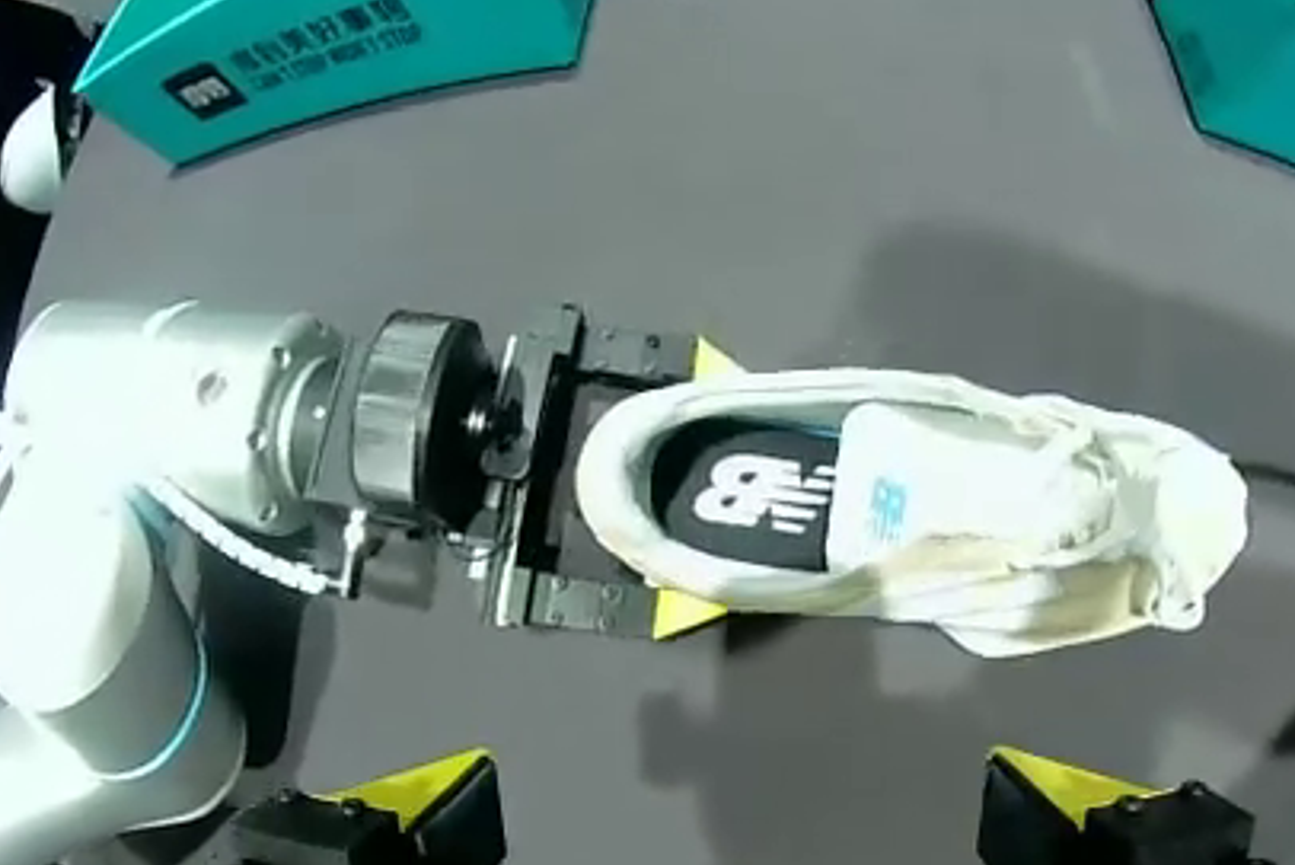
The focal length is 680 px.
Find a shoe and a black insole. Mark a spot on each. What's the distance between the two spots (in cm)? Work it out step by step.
Shoe: pixel (1006, 521), depth ≈ 20.6 cm
Black insole: pixel (738, 486), depth ≈ 27.0 cm
Offset across the image ≈ 8.7 cm
Depth offset = 27.0 - 20.6 = 6.4 cm
Distance = √(offset across the image² + depth offset²) = √(8.7² + 6.4²) = 10.8 cm
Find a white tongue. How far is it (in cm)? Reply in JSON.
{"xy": [923, 473], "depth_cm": 21.0}
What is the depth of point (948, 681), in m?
0.298
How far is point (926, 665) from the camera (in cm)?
30.0
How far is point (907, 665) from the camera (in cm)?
30.0
